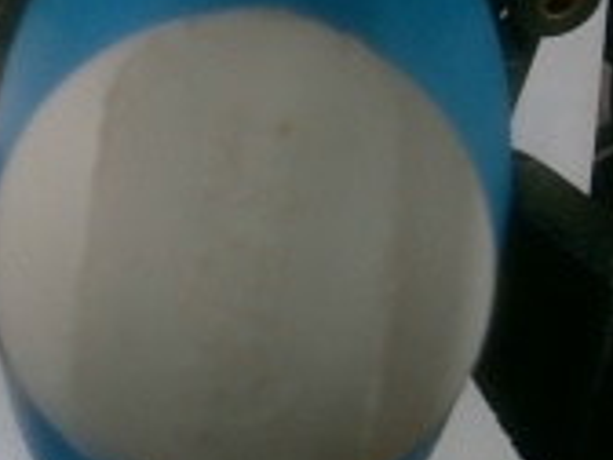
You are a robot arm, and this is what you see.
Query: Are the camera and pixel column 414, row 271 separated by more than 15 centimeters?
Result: no
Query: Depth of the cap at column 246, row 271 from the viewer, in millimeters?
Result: 67 millimeters
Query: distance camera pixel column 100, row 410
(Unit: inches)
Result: 2.7 inches
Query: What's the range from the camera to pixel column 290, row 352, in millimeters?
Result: 69 millimeters
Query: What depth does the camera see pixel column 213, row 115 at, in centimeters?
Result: 6.5 centimeters
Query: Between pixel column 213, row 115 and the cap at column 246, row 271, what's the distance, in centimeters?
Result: 1.3 centimeters
